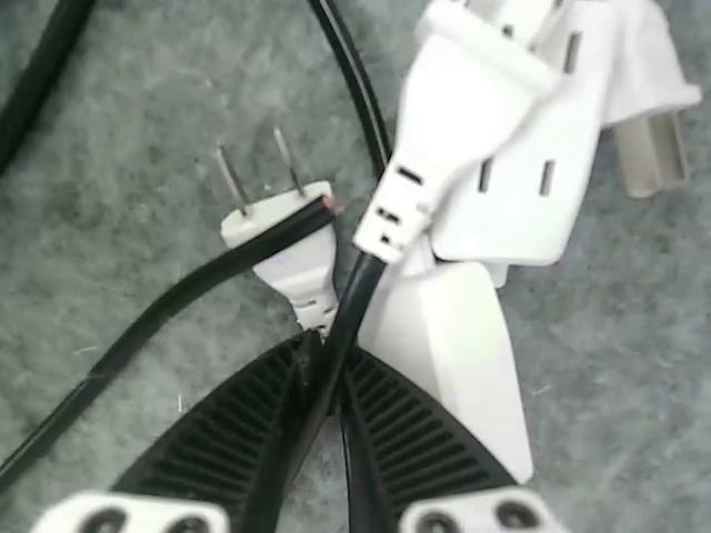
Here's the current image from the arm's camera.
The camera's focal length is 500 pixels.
I'm trying to figure out if the surface at (x=102, y=205) or the surface at (x=318, y=469) is closer to the camera. Which? The surface at (x=102, y=205).
I'm trying to figure out if the surface at (x=537, y=445) or the surface at (x=292, y=218) is closer to the camera. Which? The surface at (x=292, y=218).
I'm trying to figure out if the surface at (x=663, y=144) or the surface at (x=47, y=458) is closer to the camera. Which? The surface at (x=663, y=144).
What distance is the surface at (x=524, y=37) from the camera at? 8.8 cm.
If you measured straight from the surface at (x=47, y=458) to the surface at (x=102, y=205) with a ruler, what would you get? 6.8 cm.
need distance the surface at (x=663, y=144) to the surface at (x=537, y=445) 7.6 cm.
